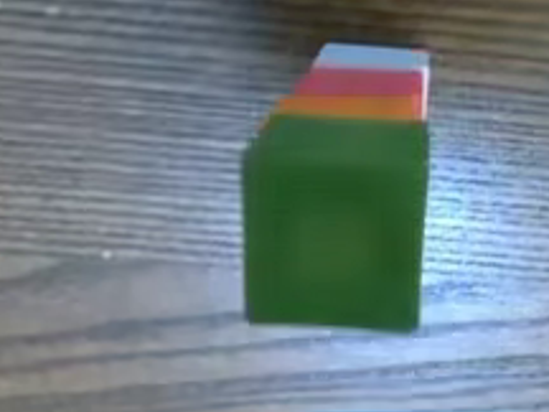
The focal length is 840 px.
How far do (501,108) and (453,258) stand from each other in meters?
0.043

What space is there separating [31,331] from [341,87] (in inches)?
5.33

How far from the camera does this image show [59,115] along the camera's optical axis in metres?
0.231

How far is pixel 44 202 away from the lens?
0.784ft

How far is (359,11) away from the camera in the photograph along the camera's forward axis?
0.686ft

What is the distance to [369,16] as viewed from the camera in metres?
0.209

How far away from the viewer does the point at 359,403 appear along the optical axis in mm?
244

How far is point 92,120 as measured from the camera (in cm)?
23.0

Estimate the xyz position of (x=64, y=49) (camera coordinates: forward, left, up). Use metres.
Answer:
(0.225, 0.051, 0.039)

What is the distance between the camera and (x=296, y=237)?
118 millimetres

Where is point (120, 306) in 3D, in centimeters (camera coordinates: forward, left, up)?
(24.5, 4.3, -2.9)

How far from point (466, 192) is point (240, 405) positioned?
3.69 inches

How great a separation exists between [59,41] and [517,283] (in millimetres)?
135

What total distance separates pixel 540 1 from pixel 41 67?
0.127m

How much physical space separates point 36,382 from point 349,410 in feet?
0.306

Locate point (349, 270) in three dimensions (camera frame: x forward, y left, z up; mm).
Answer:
(118, -11, -9)

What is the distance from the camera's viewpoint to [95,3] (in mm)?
220

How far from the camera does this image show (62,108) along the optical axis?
0.754 feet
